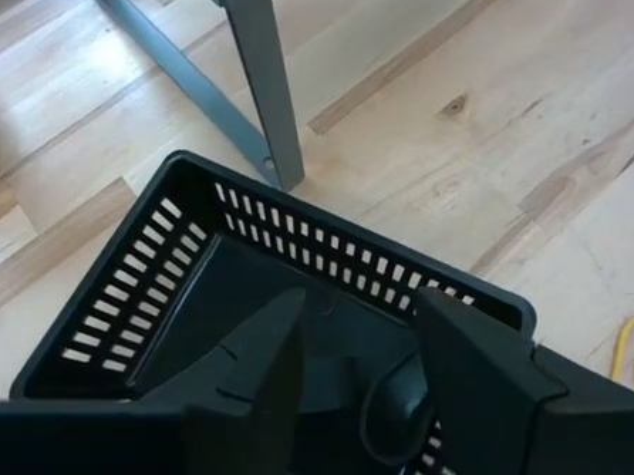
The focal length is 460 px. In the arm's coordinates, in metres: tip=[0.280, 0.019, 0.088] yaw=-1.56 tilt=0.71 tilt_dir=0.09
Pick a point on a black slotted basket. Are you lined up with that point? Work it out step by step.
Black slotted basket: at (289, 269)
Where the gripper would land if lowered straight down: (359, 347)
Offset right in the picture ≈ -0.033 m
Offset up in the picture ≈ 0.037 m
Picture right, in the arm's axes = (cos(yaw), sin(yaw)) = (cos(-1.56), sin(-1.56)) = (0.011, -1.000)
Picture up, in the arm's axes = (-sin(yaw), cos(yaw)) = (1.000, 0.011)
Move = offset right × picture right + offset up × picture up = -0.033 × (0.011, -1.000) + 0.037 × (1.000, 0.011) = (0.037, 0.033) m
Goal = tip + move = (0.280, 0.019) + (0.037, 0.033) = (0.317, 0.052) m
Length of the move = √(0.037² + 0.033²) = 0.050 m
Lined up (within 0.02 m)? 0.050 ≥ 0.02, so no
